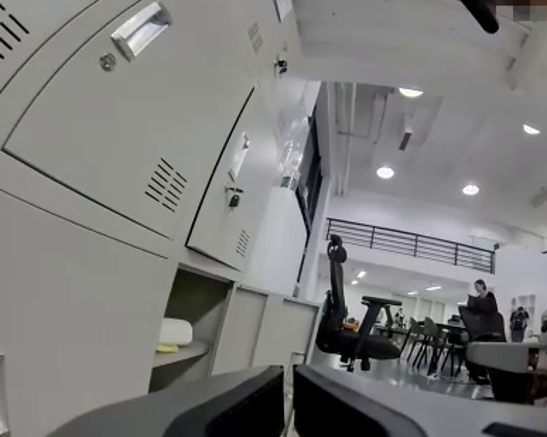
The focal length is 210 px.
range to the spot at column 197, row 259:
16 inches
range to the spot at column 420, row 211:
238 inches
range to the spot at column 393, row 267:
219 inches
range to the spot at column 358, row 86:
161 inches
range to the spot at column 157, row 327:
12 inches
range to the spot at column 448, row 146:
167 inches
